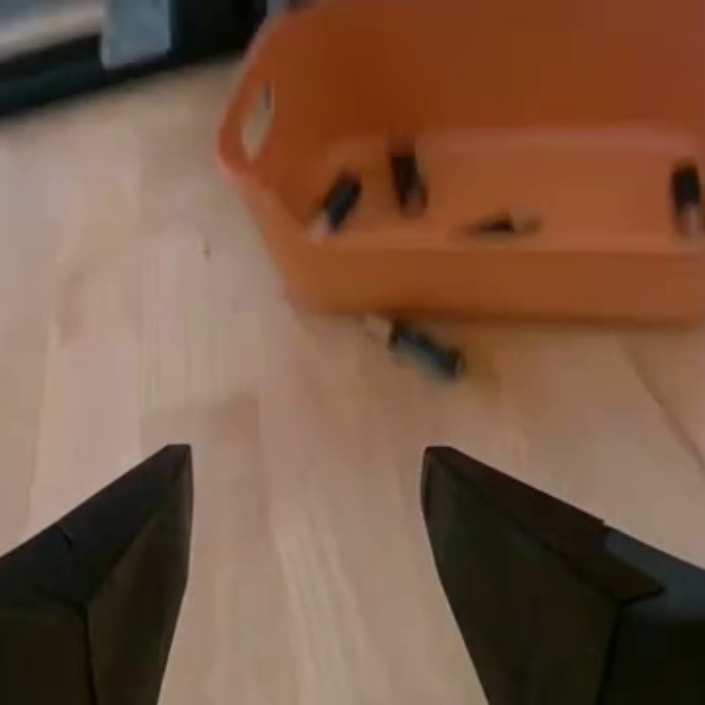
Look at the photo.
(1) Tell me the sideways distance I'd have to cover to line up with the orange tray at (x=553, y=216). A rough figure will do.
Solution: Right by 116 millimeters.
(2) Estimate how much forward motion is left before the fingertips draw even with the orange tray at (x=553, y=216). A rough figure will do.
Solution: Approximately 186 millimeters.
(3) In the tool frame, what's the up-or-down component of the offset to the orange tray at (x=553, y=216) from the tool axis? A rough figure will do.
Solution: Up by 20 millimeters.
